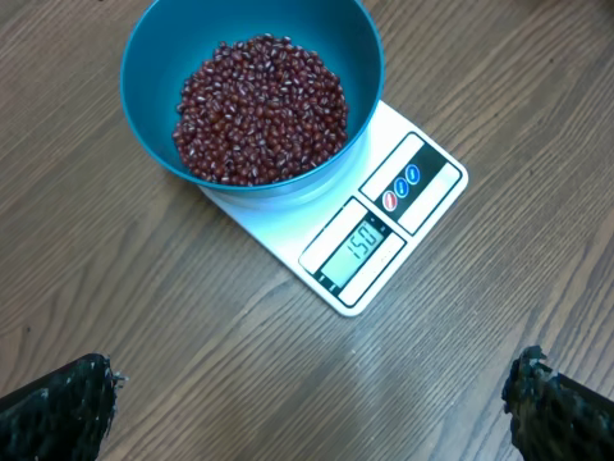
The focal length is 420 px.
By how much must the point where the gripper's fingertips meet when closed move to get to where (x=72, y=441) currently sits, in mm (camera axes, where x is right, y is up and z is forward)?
(-48, -8, -13)

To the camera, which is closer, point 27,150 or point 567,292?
point 567,292

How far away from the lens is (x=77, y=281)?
0.337 metres

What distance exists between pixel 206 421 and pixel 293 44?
294 mm

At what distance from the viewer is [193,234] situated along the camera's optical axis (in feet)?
1.121

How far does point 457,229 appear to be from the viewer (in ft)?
1.085

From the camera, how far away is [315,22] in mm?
308

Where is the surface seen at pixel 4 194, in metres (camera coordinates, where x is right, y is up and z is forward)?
(-0.261, 0.032, 0.361)

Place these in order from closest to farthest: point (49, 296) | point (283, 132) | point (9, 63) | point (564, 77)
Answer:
point (283, 132) < point (49, 296) < point (564, 77) < point (9, 63)

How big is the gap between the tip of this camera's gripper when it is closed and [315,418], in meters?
0.230

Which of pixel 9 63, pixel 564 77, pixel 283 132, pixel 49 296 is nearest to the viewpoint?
pixel 283 132

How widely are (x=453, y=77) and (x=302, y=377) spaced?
0.285 metres

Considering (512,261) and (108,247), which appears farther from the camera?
(108,247)

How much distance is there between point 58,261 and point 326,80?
26.1 centimetres

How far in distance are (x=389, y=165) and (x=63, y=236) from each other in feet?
0.899

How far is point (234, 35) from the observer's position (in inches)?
12.75

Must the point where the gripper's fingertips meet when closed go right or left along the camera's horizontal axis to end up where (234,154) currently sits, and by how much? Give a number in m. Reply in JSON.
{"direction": "left", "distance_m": 0.052}

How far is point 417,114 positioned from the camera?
35.9cm

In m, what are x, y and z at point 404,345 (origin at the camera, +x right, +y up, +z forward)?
(0.074, -0.086, 0.311)

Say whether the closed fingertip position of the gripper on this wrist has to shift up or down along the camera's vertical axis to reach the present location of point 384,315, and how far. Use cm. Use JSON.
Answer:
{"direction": "down", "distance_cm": 3.1}

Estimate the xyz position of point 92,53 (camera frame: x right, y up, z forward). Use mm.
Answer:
(-202, 167, 393)

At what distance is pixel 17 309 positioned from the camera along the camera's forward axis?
0.334 meters

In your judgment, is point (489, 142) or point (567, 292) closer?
point (567, 292)

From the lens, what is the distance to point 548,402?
81 mm

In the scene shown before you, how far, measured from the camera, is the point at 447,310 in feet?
1.035

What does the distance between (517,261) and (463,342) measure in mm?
77

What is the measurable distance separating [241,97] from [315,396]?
0.747 ft
